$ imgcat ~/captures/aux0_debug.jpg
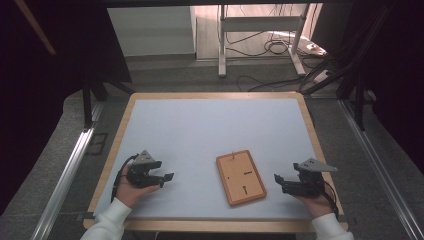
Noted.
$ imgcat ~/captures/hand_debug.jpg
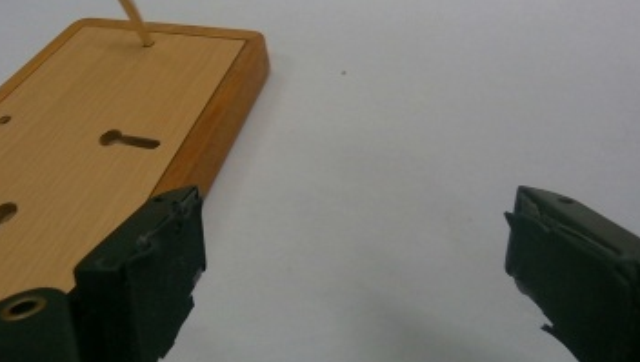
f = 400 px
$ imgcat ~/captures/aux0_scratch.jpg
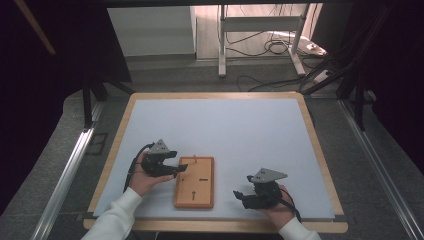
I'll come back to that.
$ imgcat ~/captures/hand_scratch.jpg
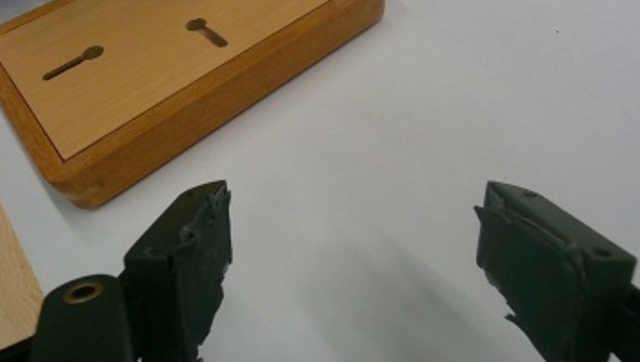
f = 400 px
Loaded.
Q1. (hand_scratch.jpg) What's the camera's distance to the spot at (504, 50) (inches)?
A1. 7.3

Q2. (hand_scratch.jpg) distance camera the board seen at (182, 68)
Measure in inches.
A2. 6.5

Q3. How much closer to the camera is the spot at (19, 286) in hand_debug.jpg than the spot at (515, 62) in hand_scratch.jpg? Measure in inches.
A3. 2.0

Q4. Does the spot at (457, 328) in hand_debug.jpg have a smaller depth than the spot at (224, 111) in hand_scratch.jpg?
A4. Yes.

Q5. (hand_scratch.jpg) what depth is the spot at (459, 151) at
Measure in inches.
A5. 6.1

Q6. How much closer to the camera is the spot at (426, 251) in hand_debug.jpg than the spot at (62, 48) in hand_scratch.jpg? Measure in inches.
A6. 1.2

